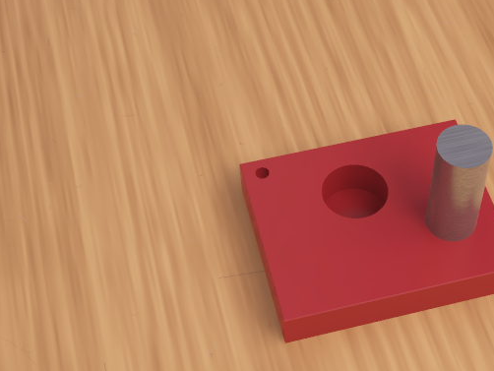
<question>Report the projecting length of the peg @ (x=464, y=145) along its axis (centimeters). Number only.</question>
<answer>6.0</answer>
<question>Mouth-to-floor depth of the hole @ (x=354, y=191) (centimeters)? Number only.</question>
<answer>2.1</answer>
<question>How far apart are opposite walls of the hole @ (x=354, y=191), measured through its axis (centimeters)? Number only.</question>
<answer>3.5</answer>
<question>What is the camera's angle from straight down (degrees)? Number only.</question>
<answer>37</answer>
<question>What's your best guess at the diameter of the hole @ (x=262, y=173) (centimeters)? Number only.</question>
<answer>0.7</answer>
